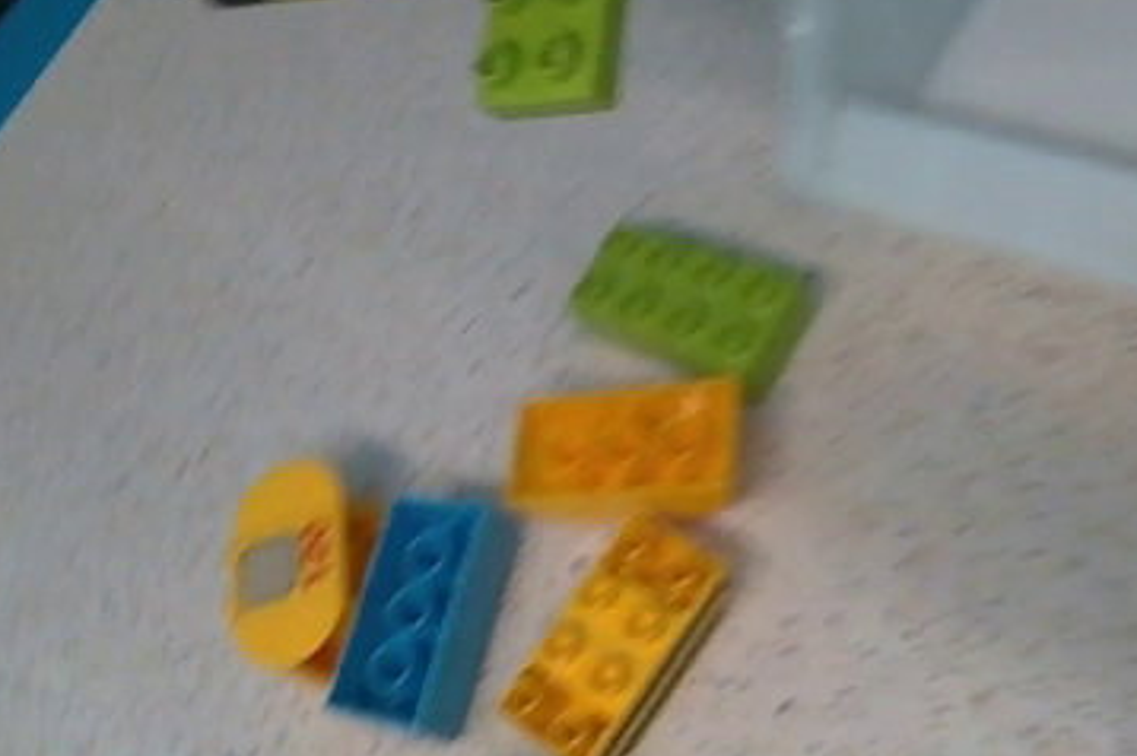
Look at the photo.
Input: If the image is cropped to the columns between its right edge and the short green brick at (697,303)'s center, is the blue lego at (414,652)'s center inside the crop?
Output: No.
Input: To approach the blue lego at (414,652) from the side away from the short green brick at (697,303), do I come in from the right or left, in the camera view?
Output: Left.
